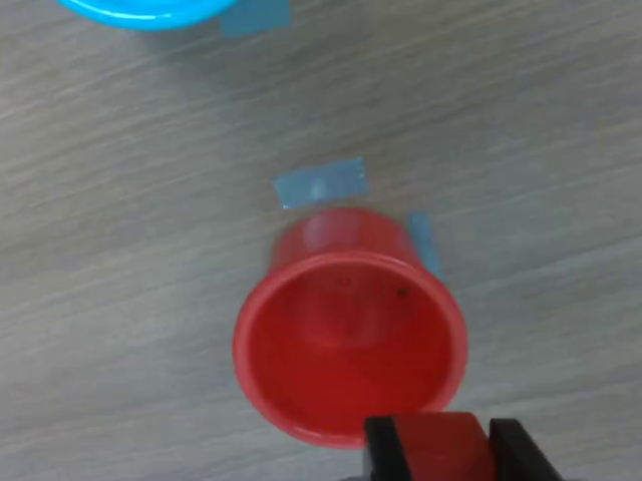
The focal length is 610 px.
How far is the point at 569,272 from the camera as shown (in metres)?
0.31

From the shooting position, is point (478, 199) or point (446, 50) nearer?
point (446, 50)

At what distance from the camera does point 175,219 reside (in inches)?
12.09

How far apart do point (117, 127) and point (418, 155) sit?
14.2cm

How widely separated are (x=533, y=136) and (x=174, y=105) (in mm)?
167

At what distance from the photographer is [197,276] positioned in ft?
1.05

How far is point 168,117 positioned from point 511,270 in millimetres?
185

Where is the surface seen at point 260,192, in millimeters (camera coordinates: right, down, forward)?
(-29, -24, 300)

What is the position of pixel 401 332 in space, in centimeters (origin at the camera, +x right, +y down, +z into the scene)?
(4.0, 4.4, 30.3)

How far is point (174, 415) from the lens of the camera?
0.36 metres

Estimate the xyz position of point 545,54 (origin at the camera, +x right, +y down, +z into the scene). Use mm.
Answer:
(99, -83, 273)

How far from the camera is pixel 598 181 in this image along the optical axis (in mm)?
295

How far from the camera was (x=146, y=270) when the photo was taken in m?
0.32

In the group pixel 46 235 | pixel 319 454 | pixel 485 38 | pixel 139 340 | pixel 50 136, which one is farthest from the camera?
pixel 319 454

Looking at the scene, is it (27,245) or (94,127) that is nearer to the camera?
(94,127)

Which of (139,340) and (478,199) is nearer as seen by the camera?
(478,199)

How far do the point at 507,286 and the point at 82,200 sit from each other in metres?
0.22

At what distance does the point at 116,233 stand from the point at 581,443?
285 mm

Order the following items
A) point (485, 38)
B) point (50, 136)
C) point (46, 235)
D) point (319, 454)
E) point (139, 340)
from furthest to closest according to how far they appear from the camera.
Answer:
1. point (319, 454)
2. point (139, 340)
3. point (46, 235)
4. point (50, 136)
5. point (485, 38)

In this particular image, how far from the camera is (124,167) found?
0.973 feet

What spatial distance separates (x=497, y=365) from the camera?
33.8 cm

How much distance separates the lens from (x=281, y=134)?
0.29 metres

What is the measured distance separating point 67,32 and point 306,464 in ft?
0.87
